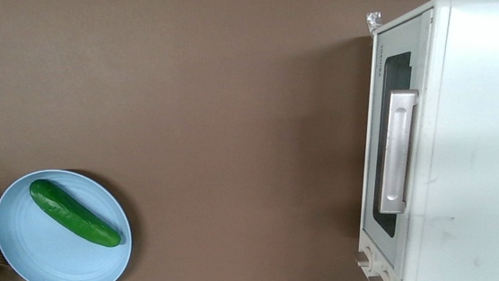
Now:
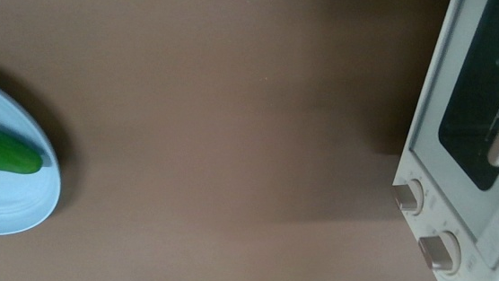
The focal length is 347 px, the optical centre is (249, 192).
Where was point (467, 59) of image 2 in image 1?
[378, 170]
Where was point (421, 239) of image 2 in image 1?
[369, 278]
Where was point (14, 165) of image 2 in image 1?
[105, 240]
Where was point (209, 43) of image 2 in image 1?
[233, 166]
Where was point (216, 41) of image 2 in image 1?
[237, 165]
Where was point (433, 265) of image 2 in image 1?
out of view
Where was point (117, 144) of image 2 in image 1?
[169, 230]
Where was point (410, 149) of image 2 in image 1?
[363, 229]
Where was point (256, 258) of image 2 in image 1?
out of view
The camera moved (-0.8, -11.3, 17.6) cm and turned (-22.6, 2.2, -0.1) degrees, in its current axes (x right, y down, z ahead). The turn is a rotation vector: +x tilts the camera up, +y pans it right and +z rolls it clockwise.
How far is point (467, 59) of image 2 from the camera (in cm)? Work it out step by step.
In image 1: (378, 170)
Lens distortion: small
With the camera's turn undone = (378, 170) rotated by (22.6, -2.2, 0.1) degrees = (376, 23)
Disparity in x = 376 - 467 = -91 px
Pixels from centre = 376 - 249 = 127 px
Depth = (focal length · move right - pixels from centre · move ahead) / disparity = (347 · (-0.8) - 127 · 17.6) / (-91) = (-277.6 - 2235.2) / (-91) = -2512.8 / (-91) = 27.6 cm
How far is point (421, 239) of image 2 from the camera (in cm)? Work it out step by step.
In image 1: (369, 278)
Lens distortion: small
With the camera's turn undone = (369, 278) rotated by (22.6, -2.2, 0.1) degrees = (352, 139)
Disparity in y = 139 - 239 = -100 px
Pixels from centre = 139 - 192 = -53 px
Depth = (focal length · move down - pixels from centre · move ahead) / disparity = (347 · (-11.3) - (-53) · 17.6) / (-100) = (-3921.1 - (-932.8)) / (-100) = -2988.3 / (-100) = 29.9 cm
